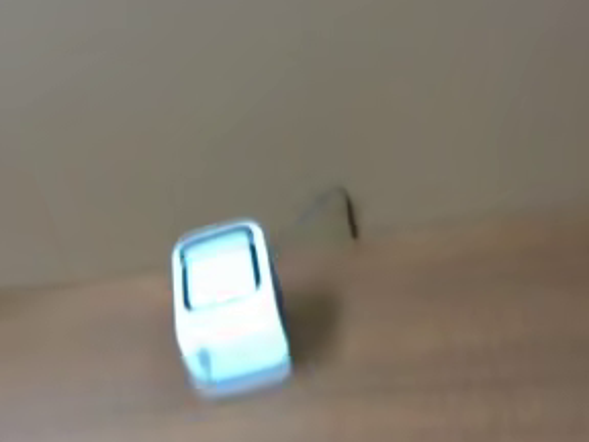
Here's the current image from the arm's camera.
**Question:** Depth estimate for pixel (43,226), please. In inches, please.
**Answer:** That's 30.2 in.

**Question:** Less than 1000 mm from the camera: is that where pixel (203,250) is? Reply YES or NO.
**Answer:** YES

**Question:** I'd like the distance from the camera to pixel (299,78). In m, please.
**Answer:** 0.624 m from the camera.

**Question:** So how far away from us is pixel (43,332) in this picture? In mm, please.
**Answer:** I'd estimate 742 mm.

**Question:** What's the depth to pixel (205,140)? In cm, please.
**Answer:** Its depth is about 67.3 cm.

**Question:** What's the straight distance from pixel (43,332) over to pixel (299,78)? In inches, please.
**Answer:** Estimated: 16.0 in.

